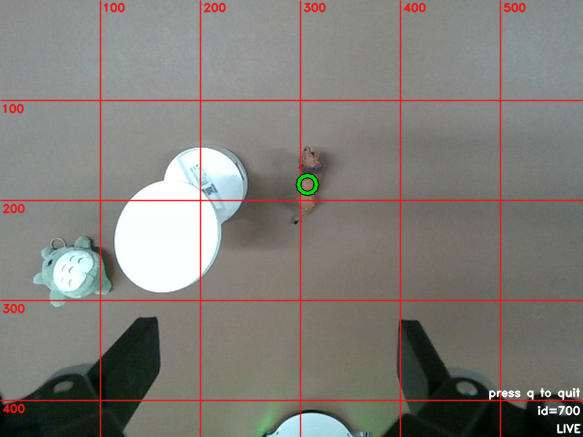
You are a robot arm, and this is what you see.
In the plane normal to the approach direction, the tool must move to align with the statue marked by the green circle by one centimetre right and three centimetres up.
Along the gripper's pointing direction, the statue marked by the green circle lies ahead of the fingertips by forty centimetres.
